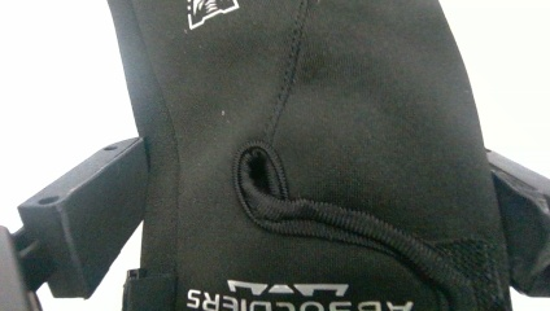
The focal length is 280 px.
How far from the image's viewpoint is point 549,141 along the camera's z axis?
0.144 metres
